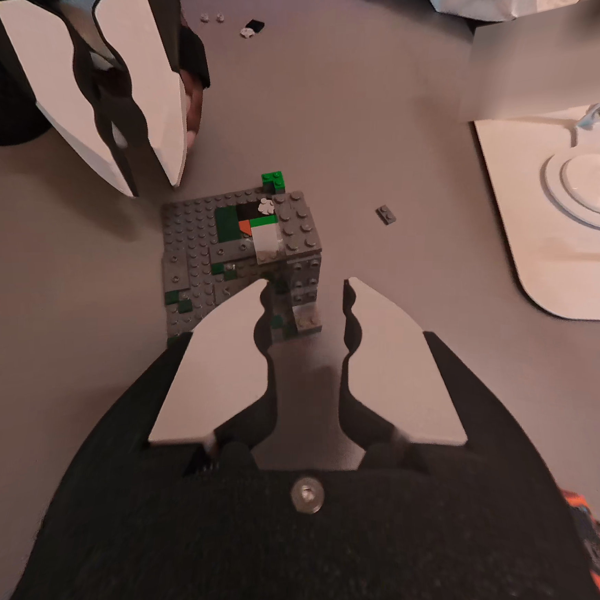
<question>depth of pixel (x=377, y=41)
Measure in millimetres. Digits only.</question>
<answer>309</answer>
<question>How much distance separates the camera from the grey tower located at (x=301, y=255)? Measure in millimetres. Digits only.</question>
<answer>125</answer>
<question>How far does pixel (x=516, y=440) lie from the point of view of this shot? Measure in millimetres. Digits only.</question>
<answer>60</answer>
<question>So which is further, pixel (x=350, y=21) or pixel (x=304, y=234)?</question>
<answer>pixel (x=350, y=21)</answer>
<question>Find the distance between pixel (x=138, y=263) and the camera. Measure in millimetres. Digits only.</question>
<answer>207</answer>
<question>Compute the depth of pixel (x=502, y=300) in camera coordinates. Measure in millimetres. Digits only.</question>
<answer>191</answer>
